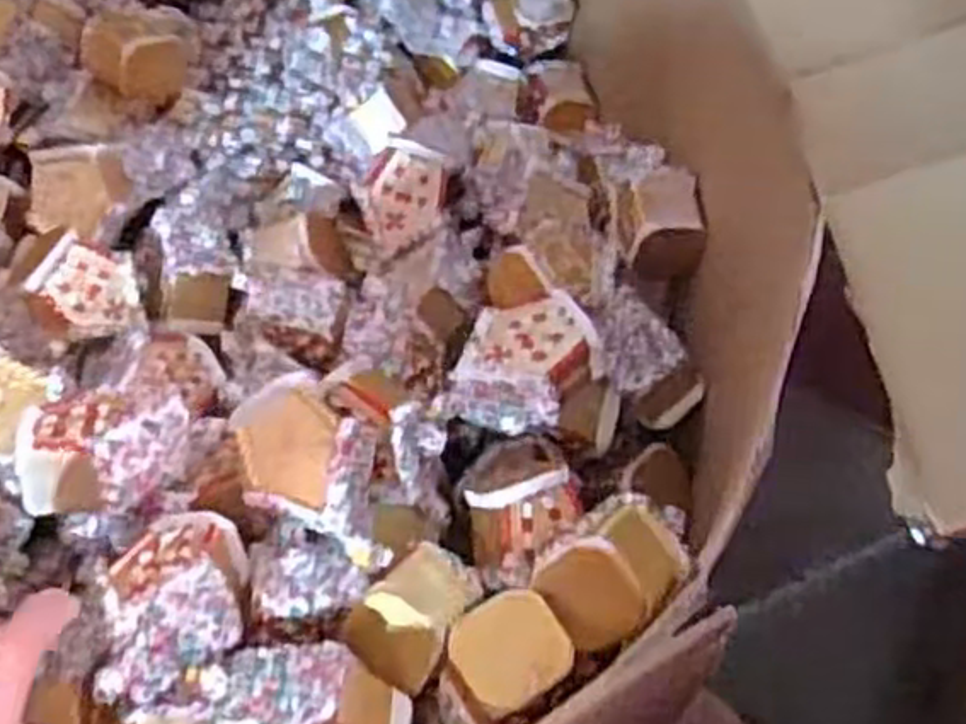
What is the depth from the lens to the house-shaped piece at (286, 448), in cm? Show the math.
Edges: (303, 376), (304, 520)
Real size parallel to the image plane ≈ 7.3 cm
Size in pixels = √((304 − 303)² + (520 − 376)²) = 144 px
Focal length ≈ 1130 px
Distance from the camera = focal length × real size ÷ size in pixels = 1130 × 7.3 ÷ 144 = 57.3 cm
